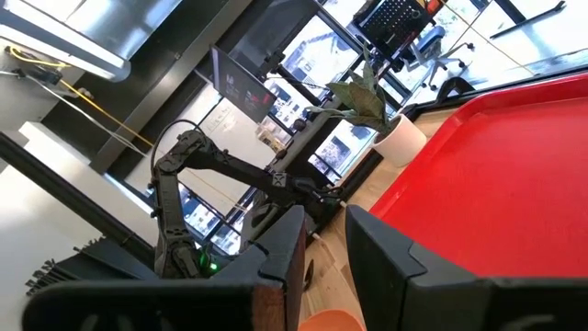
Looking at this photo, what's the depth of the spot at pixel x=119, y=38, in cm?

~269.7 cm

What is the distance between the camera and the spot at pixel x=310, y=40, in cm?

~346.4 cm

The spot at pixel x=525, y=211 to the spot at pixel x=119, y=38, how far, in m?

~3.268 m

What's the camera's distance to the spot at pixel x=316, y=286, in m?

~0.585 m

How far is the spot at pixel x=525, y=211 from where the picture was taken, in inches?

~12.5 in

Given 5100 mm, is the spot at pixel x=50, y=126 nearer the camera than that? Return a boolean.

true

